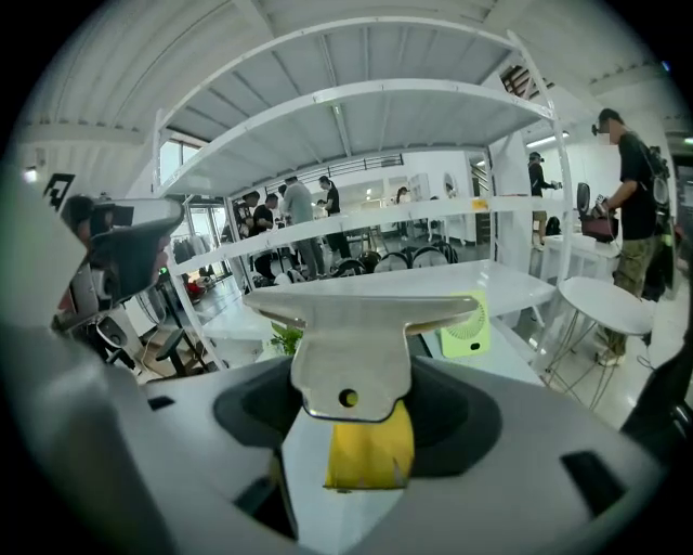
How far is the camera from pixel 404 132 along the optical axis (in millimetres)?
662

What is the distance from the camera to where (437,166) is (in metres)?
3.350

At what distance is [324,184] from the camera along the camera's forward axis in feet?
8.998

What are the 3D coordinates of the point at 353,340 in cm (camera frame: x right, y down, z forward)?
(0.1, 3.5, 8.5)

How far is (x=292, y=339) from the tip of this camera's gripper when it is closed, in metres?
0.301

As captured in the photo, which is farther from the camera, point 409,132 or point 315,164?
point 315,164

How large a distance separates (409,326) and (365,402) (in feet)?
0.153

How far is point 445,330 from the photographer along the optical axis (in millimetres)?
368

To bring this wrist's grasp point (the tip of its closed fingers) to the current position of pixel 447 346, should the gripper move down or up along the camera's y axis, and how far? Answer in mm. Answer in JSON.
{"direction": "down", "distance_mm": 124}

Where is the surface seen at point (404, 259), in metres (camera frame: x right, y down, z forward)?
(0.447, -0.142, 1.326)

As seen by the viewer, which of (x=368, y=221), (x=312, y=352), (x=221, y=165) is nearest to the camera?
(x=312, y=352)

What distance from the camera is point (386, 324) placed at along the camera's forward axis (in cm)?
8.8

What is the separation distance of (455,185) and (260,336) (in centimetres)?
409.9

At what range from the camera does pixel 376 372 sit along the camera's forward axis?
0.242 feet

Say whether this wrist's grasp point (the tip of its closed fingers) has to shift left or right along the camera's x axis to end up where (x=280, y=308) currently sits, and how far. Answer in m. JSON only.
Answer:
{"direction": "left", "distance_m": 0.038}

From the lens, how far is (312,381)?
74mm

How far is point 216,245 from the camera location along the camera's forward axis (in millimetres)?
4183

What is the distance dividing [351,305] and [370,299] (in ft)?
0.040

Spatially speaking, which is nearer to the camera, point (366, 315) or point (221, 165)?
point (366, 315)

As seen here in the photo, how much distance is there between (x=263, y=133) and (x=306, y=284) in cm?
93.6

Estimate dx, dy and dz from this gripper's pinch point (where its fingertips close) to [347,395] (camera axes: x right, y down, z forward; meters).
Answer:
(0.005, 0.005, -0.036)

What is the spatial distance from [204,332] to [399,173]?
7348 mm

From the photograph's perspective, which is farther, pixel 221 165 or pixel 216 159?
pixel 221 165

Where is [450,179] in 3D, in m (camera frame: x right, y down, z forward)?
(2.201, -2.146, 2.956)

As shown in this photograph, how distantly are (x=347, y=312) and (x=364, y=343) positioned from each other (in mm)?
21

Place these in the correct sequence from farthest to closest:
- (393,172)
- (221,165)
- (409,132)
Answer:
(393,172) → (409,132) → (221,165)

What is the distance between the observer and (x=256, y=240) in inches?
20.11
